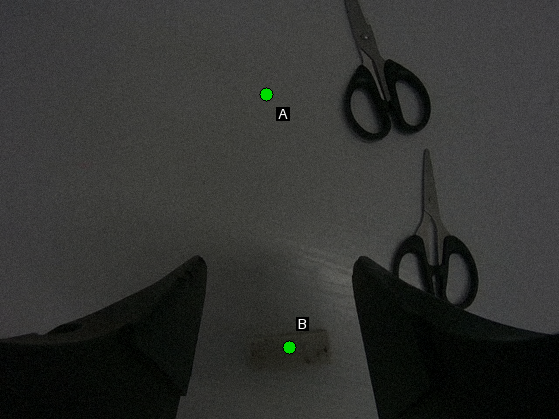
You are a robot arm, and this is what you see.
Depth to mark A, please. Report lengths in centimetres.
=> The camera is 26.3 cm from mark A.
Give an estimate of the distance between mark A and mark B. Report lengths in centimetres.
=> Close to 18.3 cm.
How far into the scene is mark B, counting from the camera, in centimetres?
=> Somewhere near 22.0 cm.
